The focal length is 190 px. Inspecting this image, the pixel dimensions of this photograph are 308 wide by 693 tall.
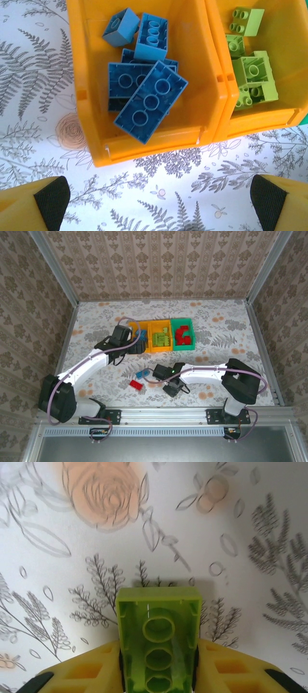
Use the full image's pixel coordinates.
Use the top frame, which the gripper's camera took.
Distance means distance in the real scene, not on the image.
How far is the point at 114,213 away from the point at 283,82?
0.249 m

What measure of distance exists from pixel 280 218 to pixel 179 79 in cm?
11.4

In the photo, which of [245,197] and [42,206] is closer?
[42,206]

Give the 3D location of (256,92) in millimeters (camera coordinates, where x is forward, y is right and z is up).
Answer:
(238, 129, 30)

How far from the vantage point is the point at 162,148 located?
18.4 cm

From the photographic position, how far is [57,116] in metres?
0.200

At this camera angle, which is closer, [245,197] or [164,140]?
[164,140]

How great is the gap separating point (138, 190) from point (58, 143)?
0.098 metres

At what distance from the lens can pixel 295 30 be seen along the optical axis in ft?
0.675

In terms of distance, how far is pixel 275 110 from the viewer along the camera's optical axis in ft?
0.700

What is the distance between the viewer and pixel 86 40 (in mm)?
147

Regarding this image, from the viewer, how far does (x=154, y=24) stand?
0.217 m

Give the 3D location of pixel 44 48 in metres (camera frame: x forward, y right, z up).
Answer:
(0.209, -0.125, 0.077)

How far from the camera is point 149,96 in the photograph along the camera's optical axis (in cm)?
15.5

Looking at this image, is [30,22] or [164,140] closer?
[164,140]

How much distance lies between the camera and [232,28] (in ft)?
0.833

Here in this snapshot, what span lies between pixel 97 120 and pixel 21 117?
3.78 inches

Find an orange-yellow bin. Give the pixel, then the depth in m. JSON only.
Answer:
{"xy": [154, 145], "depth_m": 0.179}
